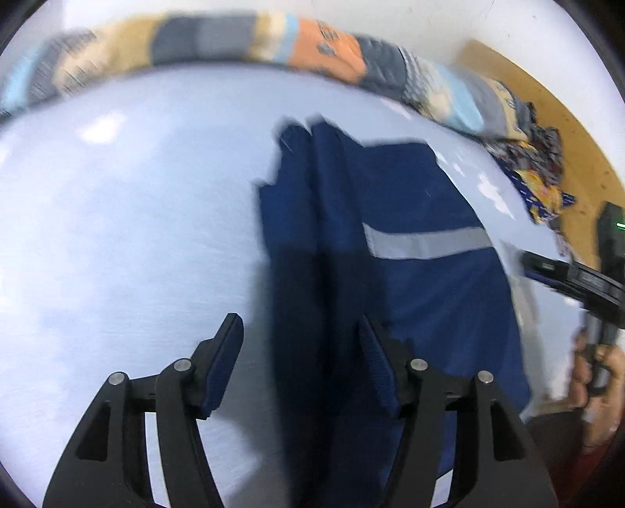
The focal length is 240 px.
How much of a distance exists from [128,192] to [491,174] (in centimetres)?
75.5

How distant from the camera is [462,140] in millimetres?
519

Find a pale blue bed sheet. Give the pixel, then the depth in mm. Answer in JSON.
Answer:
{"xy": [137, 219], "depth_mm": 202}

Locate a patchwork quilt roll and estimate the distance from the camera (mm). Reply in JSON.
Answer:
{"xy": [313, 51], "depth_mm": 383}

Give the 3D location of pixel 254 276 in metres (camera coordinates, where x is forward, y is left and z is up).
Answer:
(0.209, 0.042, -0.018)

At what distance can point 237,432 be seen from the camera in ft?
0.475

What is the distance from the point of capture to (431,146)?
42.3 centimetres

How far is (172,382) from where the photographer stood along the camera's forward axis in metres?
0.067

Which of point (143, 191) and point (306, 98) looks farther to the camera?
point (306, 98)

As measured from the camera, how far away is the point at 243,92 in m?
0.352

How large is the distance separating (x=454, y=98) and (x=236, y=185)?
669 millimetres

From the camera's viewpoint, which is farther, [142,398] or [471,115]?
[471,115]

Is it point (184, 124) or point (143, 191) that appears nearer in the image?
point (143, 191)

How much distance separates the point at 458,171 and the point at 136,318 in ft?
1.854

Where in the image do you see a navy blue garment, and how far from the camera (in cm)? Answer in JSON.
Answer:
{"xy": [410, 203], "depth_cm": 23.9}

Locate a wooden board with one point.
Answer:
(578,129)

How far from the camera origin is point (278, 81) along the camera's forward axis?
0.402 metres

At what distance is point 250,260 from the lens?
215mm

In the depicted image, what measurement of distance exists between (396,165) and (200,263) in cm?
24.5

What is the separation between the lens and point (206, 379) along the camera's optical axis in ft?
0.241

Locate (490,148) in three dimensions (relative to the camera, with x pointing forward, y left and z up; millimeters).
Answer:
(554, -617, 351)
